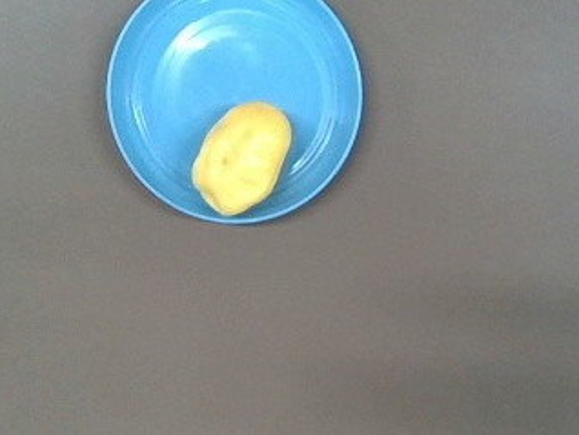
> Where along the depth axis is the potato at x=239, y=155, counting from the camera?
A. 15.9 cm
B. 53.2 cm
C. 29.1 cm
B
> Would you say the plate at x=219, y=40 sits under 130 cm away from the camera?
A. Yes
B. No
A
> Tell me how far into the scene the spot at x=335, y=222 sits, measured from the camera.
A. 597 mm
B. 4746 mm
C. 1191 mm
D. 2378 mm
A
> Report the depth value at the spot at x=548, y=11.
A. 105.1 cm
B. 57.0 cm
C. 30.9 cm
B
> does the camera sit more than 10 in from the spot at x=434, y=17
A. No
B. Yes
B
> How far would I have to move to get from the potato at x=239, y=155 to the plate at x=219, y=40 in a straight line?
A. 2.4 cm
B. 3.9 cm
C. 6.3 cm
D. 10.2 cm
D
